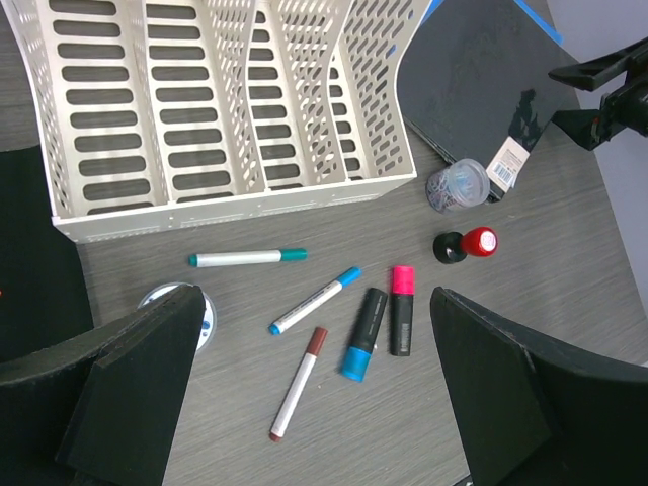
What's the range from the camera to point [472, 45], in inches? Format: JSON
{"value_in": 22.6}
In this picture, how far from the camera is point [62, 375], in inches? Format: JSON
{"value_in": 2.7}
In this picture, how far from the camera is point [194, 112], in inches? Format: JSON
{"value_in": 16.5}
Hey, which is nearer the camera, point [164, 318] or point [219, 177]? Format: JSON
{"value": "point [164, 318]"}
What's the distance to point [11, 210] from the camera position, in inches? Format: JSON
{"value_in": 13.2}
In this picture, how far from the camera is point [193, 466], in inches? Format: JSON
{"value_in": 14.6}
